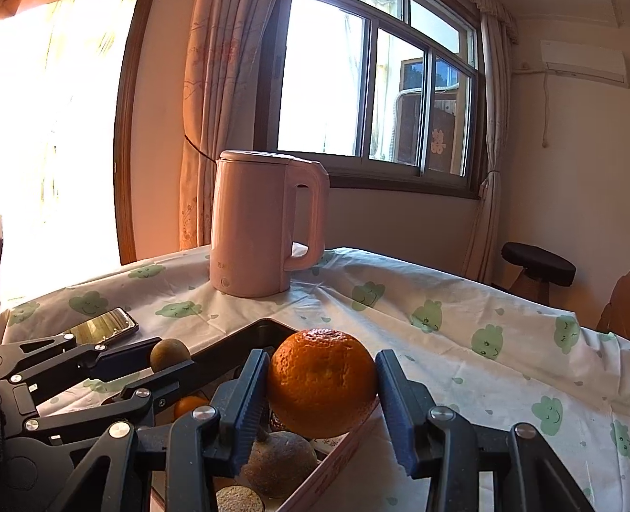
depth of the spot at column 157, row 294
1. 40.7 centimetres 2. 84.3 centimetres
1.
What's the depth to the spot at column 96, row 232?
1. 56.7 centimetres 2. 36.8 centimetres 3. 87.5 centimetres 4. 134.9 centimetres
3.
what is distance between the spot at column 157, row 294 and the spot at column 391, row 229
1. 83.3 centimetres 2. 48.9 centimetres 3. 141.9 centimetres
3.
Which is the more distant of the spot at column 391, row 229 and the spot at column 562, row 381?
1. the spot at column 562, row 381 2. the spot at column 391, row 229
2.
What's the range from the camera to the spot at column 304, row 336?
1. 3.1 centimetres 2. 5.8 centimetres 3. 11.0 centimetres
3.
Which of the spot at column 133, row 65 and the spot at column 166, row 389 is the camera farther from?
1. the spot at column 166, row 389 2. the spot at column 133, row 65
2.
